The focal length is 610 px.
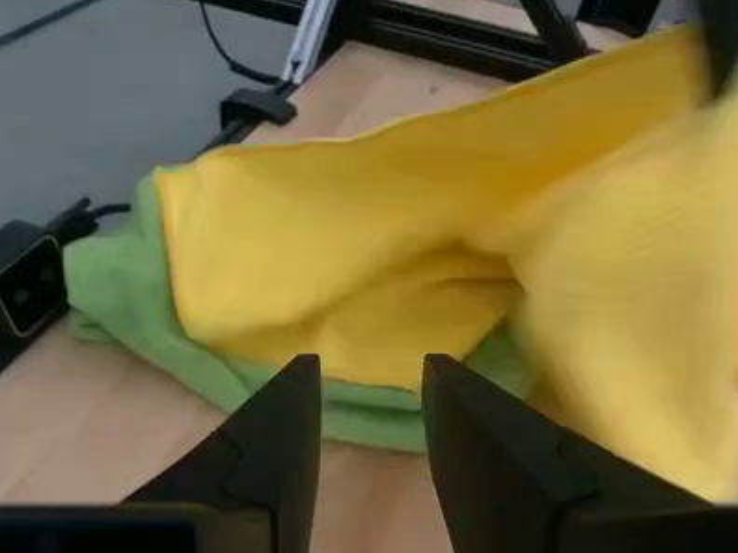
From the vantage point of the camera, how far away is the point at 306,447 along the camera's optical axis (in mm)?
78

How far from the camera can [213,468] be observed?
6.4 centimetres

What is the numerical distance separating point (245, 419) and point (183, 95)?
196.0 centimetres

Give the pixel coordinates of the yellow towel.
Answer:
(479, 231)

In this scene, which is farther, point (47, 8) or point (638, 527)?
point (47, 8)

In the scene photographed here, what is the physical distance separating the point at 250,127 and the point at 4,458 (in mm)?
302

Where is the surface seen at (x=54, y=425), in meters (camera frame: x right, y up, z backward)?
(-0.150, -0.071, -0.278)

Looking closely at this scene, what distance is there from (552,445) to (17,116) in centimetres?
200.5

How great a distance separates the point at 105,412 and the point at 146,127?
1.60 metres

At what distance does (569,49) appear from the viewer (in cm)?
54.4

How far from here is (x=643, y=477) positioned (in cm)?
6.6

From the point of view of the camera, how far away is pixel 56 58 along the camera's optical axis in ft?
6.38

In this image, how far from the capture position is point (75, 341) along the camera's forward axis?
1.025 feet

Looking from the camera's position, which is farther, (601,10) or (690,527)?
(601,10)

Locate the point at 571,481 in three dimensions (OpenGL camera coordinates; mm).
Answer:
(21, -21, -65)

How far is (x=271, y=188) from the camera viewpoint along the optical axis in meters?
0.33

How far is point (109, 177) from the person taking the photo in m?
1.54
